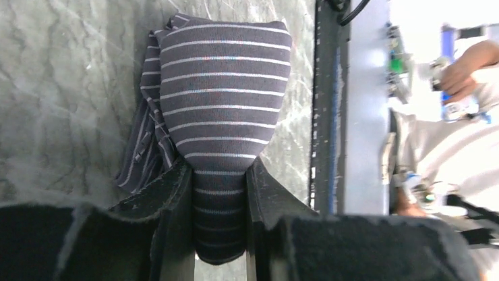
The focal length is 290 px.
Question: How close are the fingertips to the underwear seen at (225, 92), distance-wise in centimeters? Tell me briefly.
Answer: About 5 centimetres from the underwear seen at (225, 92).

